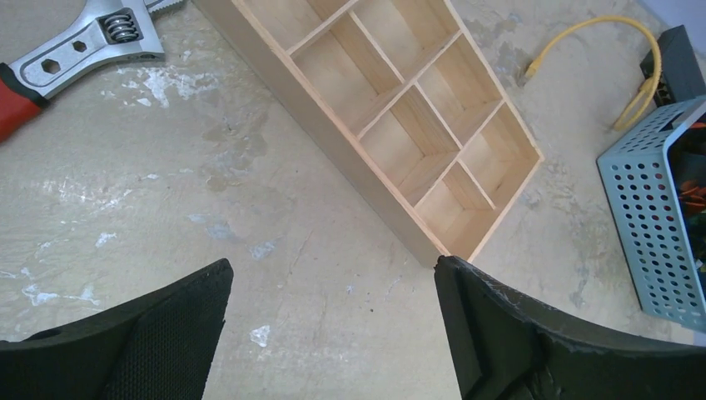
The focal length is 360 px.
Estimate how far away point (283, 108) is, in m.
0.29
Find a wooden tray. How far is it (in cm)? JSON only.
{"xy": [371, 66], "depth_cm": 30.9}
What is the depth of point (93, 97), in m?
0.24
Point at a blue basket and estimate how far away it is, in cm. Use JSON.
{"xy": [633, 164], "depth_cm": 44.9}
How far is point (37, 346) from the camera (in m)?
0.07
